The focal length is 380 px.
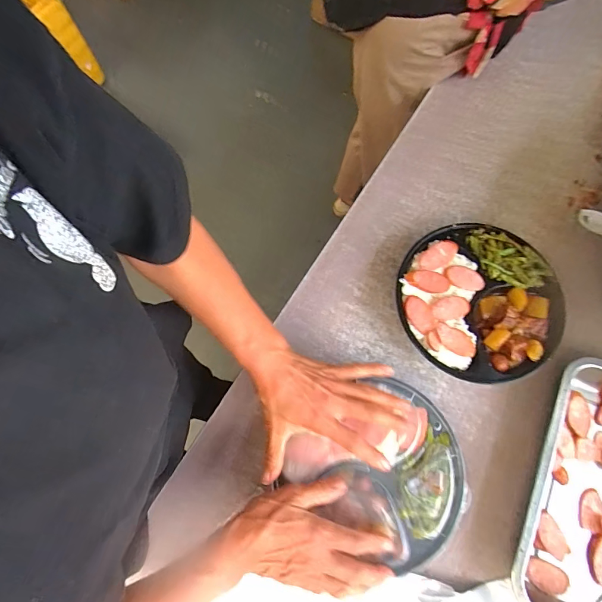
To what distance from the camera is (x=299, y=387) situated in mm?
395

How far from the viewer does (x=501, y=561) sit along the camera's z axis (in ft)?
1.445

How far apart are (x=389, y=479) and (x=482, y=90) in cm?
64.2

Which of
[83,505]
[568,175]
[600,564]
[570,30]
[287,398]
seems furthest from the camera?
[570,30]

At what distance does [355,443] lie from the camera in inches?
15.38

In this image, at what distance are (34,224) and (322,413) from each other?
0.988 ft

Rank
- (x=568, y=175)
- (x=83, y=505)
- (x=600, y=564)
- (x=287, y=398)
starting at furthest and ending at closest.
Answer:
1. (x=568, y=175)
2. (x=600, y=564)
3. (x=287, y=398)
4. (x=83, y=505)

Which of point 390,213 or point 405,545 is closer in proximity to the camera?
point 405,545

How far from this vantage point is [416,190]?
588mm

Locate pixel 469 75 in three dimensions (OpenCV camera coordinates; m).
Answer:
(0.281, -0.375, 0.631)

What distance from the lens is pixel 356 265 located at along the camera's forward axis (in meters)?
0.553

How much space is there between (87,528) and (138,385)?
0.071m

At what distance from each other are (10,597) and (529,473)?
1.710 feet

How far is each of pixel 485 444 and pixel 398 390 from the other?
140mm

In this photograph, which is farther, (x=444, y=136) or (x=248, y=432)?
(x=444, y=136)

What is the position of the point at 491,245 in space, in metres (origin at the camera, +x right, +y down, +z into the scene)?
(0.256, -0.074, 0.508)

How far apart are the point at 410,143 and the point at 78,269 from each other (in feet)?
1.878

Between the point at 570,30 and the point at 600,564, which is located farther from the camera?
the point at 570,30

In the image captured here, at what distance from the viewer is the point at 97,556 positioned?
0.191m

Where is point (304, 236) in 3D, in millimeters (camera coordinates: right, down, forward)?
(20, -337, 1975)

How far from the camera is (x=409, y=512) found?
0.418 metres

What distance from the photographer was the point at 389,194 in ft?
1.930

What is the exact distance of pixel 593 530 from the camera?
0.449 m
